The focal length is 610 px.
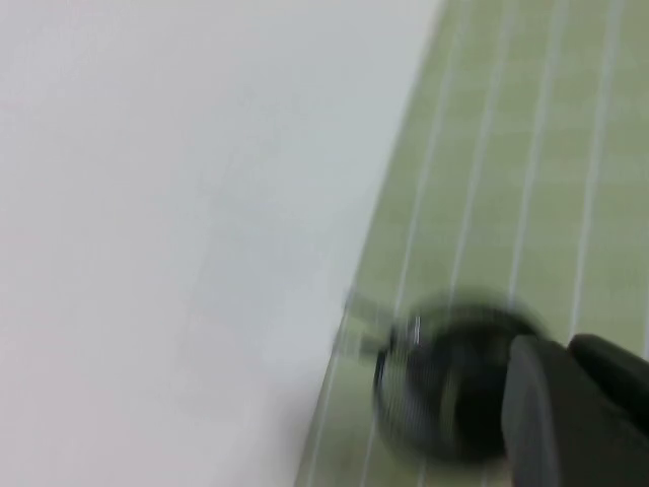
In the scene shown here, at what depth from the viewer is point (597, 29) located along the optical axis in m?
0.395

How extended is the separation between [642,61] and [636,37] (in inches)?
0.76

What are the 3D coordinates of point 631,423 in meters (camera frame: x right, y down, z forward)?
(0.041, 0.023, 0.081)

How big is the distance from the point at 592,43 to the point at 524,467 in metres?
0.367

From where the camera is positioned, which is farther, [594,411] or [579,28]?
[579,28]

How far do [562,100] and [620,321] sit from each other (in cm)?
14.9

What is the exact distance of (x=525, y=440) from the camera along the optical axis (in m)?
0.099

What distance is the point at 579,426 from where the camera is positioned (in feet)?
0.249

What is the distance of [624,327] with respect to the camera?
1.060 ft

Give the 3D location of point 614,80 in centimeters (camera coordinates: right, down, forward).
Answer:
(17.8, -10.4, 37.5)

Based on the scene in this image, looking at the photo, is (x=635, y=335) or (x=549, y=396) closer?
(x=549, y=396)

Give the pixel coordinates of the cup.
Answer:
[446, 380]

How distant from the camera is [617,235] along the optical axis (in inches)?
13.43

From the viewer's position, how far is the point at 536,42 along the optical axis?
42.2cm

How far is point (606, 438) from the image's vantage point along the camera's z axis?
7.3 centimetres

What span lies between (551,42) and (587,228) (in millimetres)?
142

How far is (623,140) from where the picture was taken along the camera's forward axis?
358 mm

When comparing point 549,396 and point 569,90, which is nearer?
point 549,396
